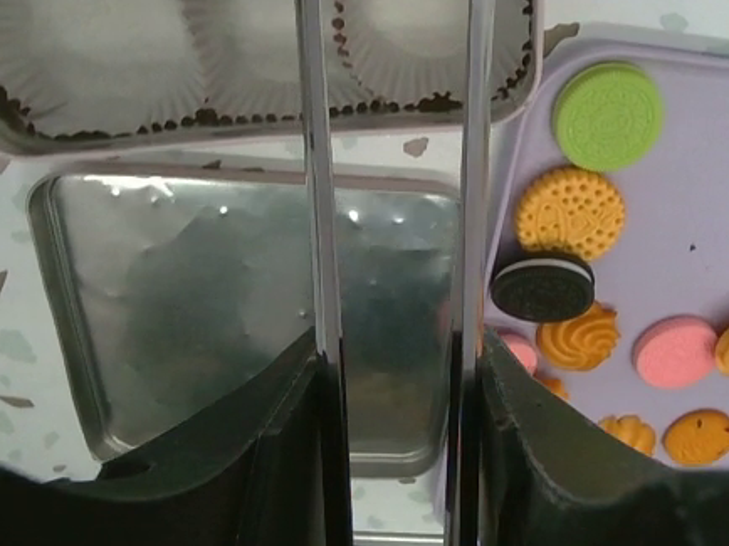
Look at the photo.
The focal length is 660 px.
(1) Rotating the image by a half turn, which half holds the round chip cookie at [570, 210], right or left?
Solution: Left
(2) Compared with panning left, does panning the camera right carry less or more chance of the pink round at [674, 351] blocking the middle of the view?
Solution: More
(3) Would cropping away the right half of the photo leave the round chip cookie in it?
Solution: No
